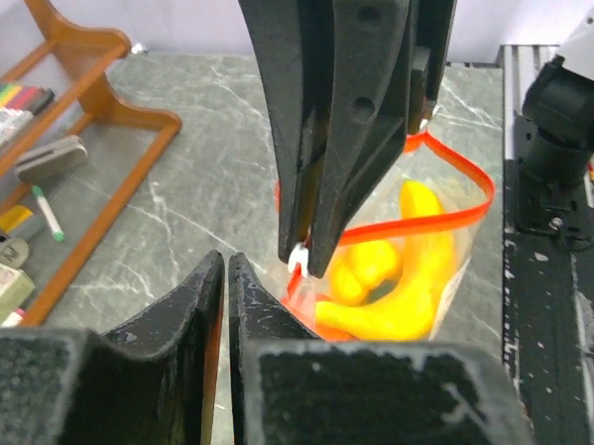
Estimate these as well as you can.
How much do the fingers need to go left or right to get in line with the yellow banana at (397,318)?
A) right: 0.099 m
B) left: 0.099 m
A
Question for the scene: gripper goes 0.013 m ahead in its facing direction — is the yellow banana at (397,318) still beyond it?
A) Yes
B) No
A
